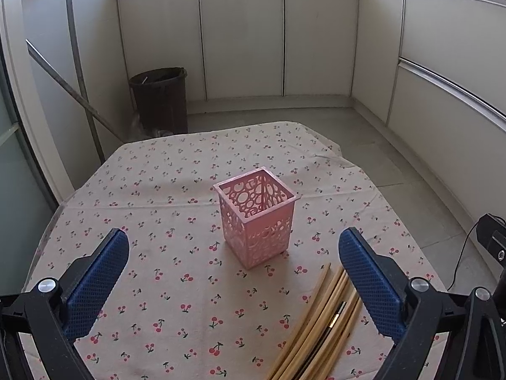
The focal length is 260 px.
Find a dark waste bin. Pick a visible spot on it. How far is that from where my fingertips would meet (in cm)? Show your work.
Where the fingertips would meet: pixel (234, 227), depth ≈ 13.1 cm
Dark waste bin: pixel (159, 99), depth ≈ 100.7 cm
Ahead = object depth - fingertip depth = 100.7 - 13.1 = 87.6 cm
Right of the fingertips ≈ -30.7 cm
Down from the fingertips ≈ -27.8 cm
Straight-line distance = sqrt(ahead^2 + right^2 + down^2) = sqrt(87.6^2 + (-30.7)^2 + (-27.8)^2) = 96.9 cm
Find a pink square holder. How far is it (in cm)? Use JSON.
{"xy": [255, 217], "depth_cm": 27.1}
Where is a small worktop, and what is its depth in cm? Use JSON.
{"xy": [159, 188], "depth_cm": 47.1}
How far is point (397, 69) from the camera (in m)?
0.88
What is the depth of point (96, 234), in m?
0.38
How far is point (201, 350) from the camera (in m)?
0.23
